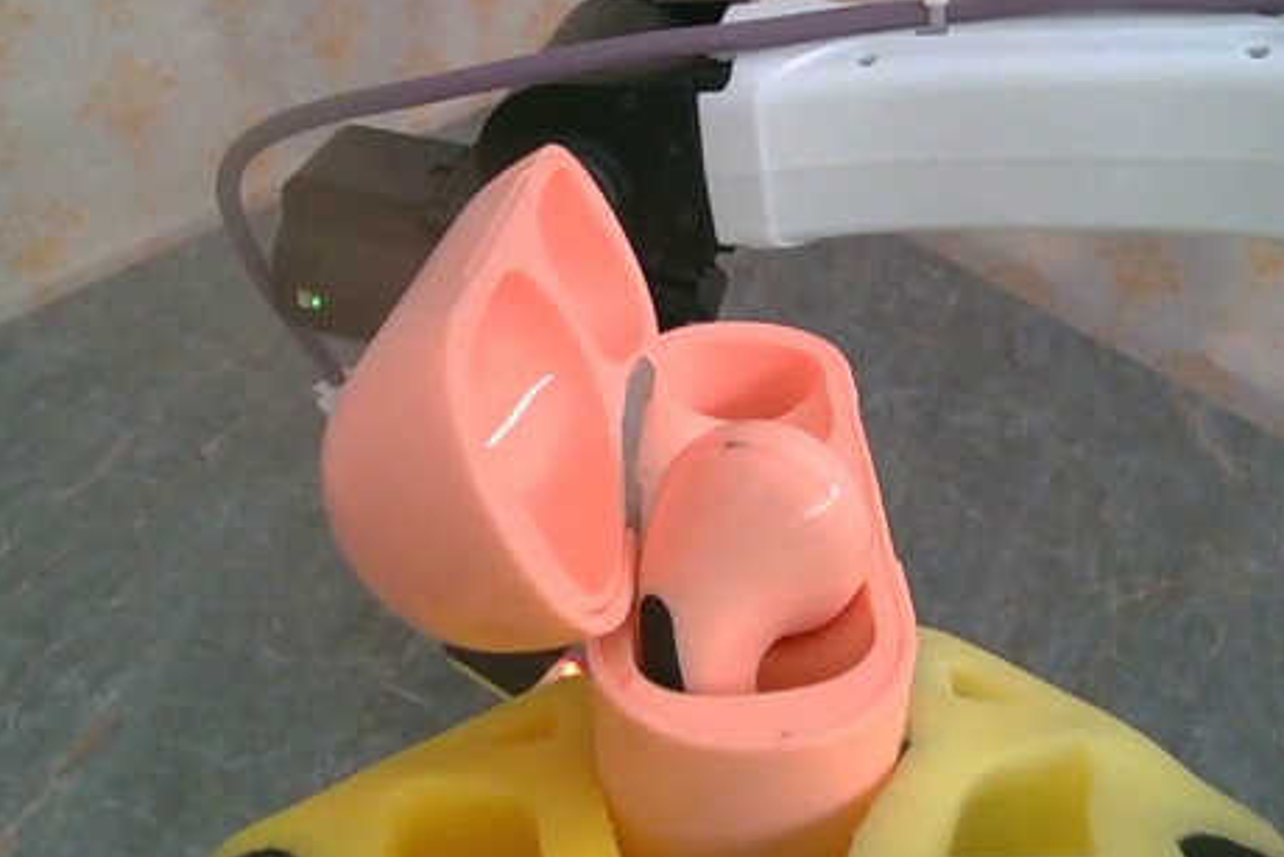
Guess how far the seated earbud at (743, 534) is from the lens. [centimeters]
6.6 cm.
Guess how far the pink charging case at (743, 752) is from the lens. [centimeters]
6.1 cm.
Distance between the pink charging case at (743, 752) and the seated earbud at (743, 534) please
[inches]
0.5 in.
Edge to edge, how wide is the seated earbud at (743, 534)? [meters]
0.014 m.
